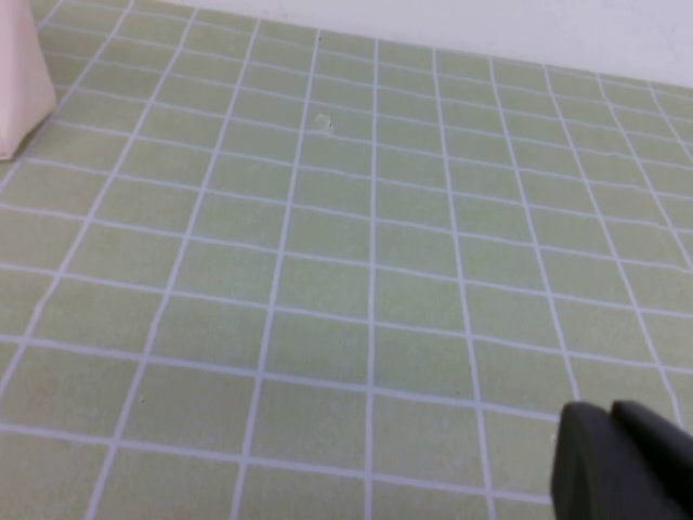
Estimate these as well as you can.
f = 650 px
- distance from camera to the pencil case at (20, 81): 22.7 cm.
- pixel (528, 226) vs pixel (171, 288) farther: Pixel (528, 226).
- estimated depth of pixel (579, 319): 22.2 cm.
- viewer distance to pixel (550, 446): 18.2 cm.
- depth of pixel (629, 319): 22.7 cm.
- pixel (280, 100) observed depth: 28.4 cm.
